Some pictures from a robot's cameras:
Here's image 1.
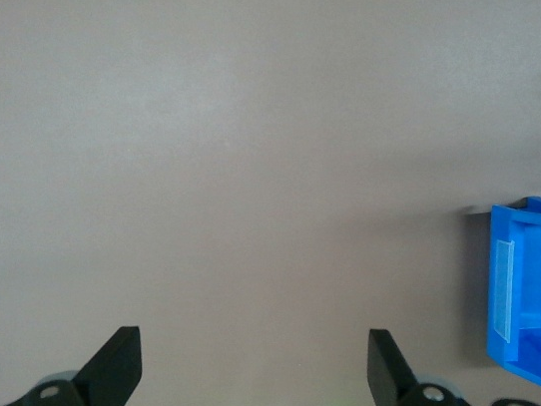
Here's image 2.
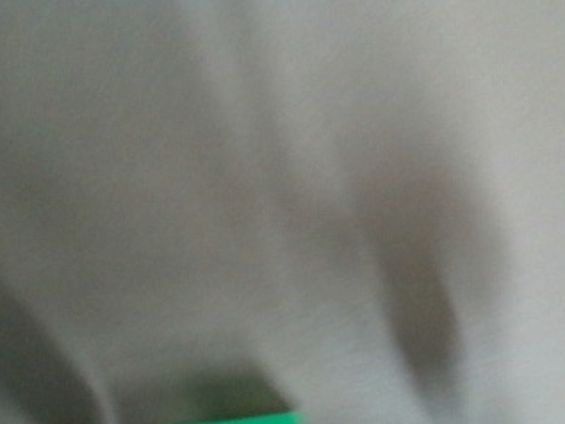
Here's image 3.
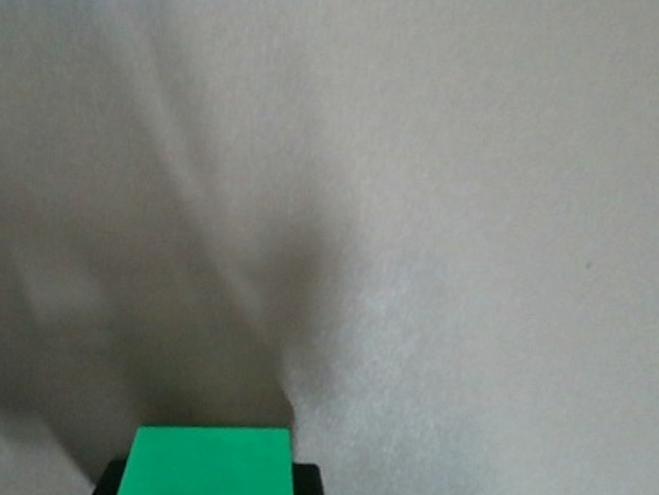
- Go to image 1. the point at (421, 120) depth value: 22.2 inches
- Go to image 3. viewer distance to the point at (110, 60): 5.3 inches
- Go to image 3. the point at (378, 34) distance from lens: 5.6 inches
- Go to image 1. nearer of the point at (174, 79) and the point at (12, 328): the point at (174, 79)
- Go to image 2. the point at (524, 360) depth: 6.4 inches
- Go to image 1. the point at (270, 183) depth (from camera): 23.4 inches
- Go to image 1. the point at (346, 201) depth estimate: 23.3 inches
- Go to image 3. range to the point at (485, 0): 5.7 inches
